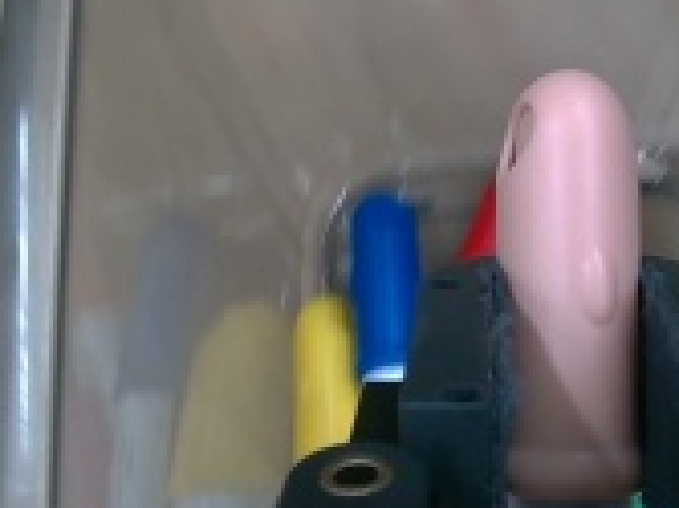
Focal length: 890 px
Question: How far away from the viewer does the container @ (x=22, y=188) sit, in inches?
Answer: 4.4in

Question: Estimate, in the real 3D scene, the distance from the spot at pixel (x=372, y=38) to the container @ (x=22, y=188). Measure in inches.
Answer: 6.7in

Question: Depth to the blue marker @ (x=384, y=278), please. Measure in inches.
Answer: 8.1in

Question: which is nearer, the spot at pixel (x=58, y=388) or the spot at pixel (x=445, y=38)
Answer: the spot at pixel (x=58, y=388)

Question: please estimate depth for the peach cap @ (x=575, y=249)
Measure in inches.
Answer: 3.9in

Question: Please report the distance between the lens and the spot at pixel (x=372, y=38). Measure in inches.
Answer: 10.4in

Question: From the peach cap @ (x=575, y=249), how far is the blue marker @ (x=384, y=278), in inches?
Answer: 4.2in

